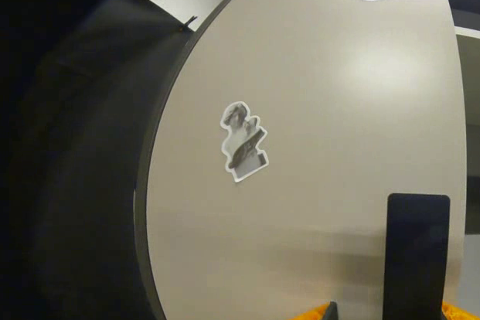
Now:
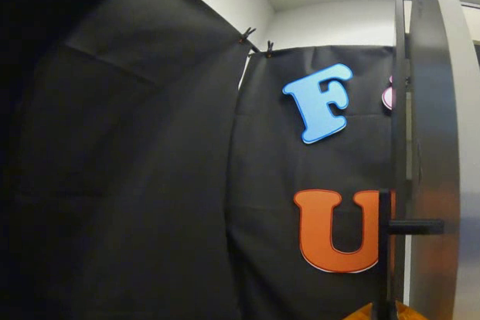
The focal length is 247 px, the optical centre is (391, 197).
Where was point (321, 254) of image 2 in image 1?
hidden
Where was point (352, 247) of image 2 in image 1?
hidden
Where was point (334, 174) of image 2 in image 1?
hidden
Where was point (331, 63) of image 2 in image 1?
hidden
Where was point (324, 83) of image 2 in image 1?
hidden
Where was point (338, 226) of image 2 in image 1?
hidden
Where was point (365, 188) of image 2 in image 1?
hidden
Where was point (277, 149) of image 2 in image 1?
hidden
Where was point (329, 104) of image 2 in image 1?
hidden
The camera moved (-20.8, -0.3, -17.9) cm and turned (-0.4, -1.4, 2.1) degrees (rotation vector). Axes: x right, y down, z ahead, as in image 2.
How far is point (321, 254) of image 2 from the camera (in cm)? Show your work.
In image 1: hidden, so can't triangulate
Depth ~ 70.8 cm
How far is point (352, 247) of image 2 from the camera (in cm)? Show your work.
In image 1: hidden, so can't triangulate
Depth ~ 73.1 cm
